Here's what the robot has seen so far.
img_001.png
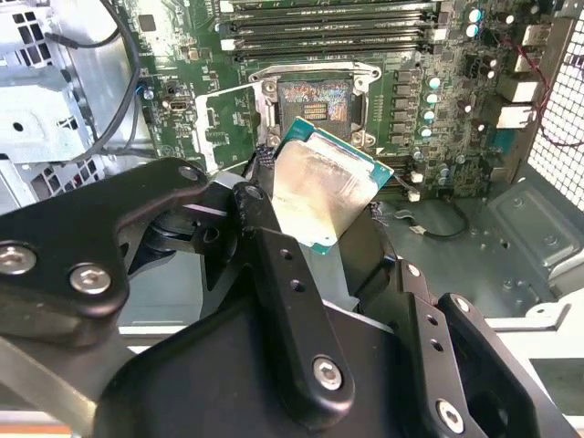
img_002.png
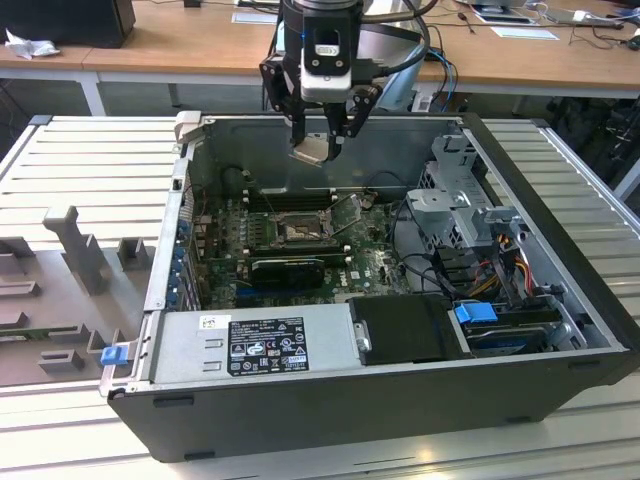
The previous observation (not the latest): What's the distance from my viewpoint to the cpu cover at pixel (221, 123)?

30.5 cm

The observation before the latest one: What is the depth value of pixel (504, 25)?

25.5 cm

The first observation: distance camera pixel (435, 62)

27.3 cm

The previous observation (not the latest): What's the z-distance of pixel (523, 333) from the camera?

22.7 cm

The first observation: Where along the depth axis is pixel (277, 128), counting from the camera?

30.2 cm

